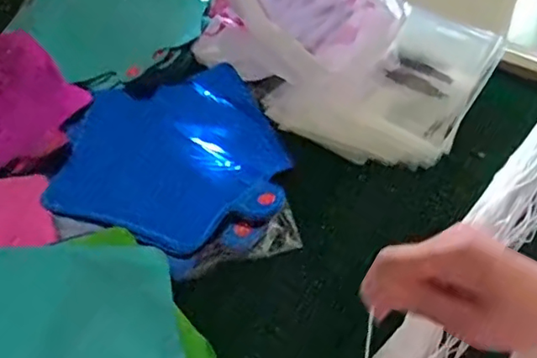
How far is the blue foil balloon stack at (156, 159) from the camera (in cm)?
57.1
